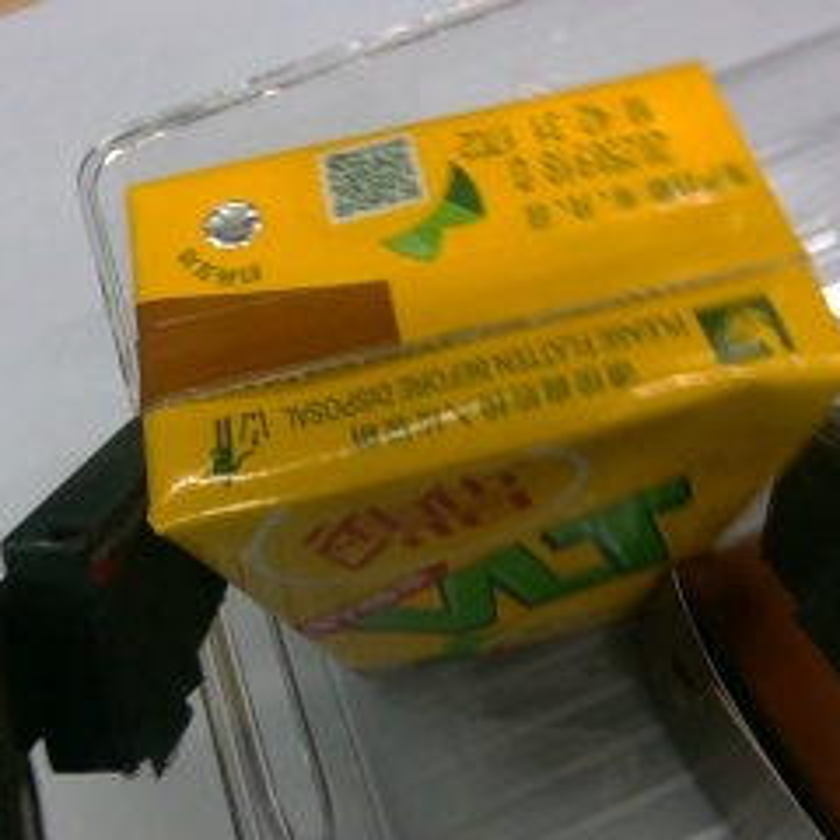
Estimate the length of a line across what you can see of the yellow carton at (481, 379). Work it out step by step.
Real size ~ 6.0 cm
Opposite edges: (148, 452), (825, 305)
Size in the image = sqrt((825 - 148)**2 + (452 - 305)**2) = 693 px
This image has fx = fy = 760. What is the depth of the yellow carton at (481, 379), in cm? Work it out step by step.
Depth = focal length * real size / size in the image = 760 * 6.0 / 693 = 6.6 cm
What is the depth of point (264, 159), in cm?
7.8
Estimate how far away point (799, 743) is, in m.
0.100
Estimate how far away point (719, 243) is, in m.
0.070
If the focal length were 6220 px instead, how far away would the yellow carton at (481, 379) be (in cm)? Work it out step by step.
Depth = focal length * real size / size in the image = 6220 * 6.0 / 693 = 53.9 cm
